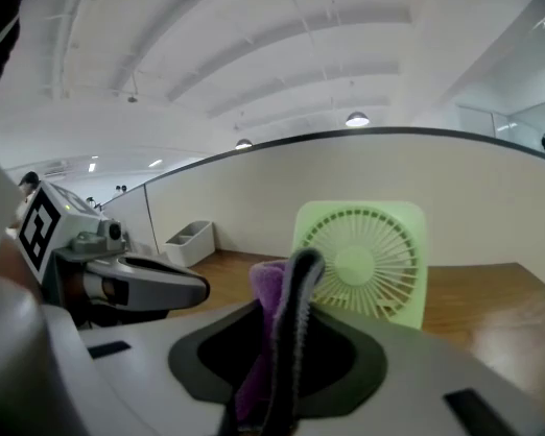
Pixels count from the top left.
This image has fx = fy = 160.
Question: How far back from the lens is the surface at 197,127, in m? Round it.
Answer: About 4.4 meters.

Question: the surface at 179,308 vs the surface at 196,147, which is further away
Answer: The surface at 196,147.

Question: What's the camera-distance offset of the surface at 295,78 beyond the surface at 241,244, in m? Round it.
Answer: About 2.6 meters.

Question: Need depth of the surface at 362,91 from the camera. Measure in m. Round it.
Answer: About 3.1 meters.

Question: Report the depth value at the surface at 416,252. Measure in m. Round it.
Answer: About 0.1 meters.

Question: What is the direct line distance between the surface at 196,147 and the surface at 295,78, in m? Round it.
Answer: About 3.5 meters.

